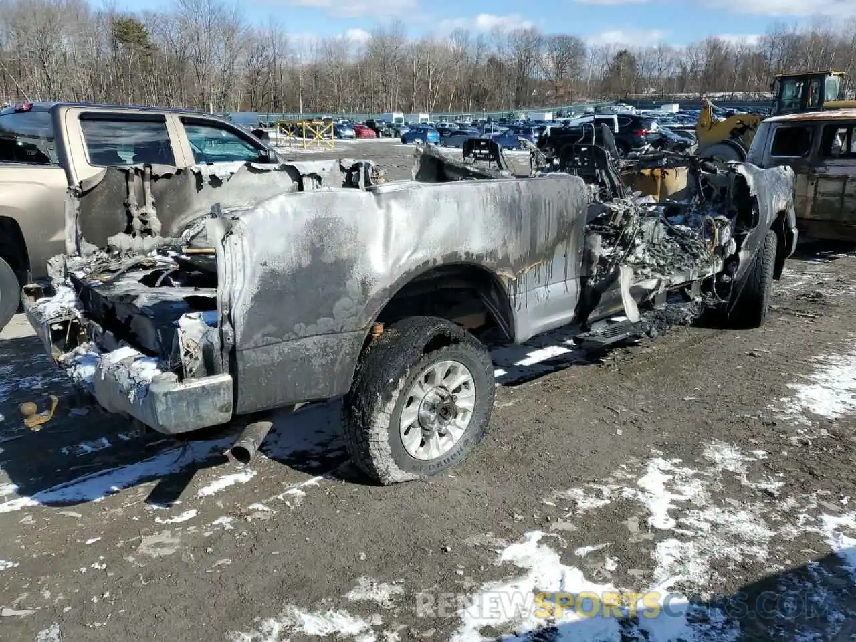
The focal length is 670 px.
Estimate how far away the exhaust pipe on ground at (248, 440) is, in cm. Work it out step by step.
Opposite edges: (267, 420), (235, 461)
Actual size ≈ 22.5 cm
Size in the image = √((267 − 235)² + (461 − 420)²) = 52 px
Distance from the camera = focal length × actual size ÷ size in the image = 670 × 22.5 ÷ 52 = 289.9 cm
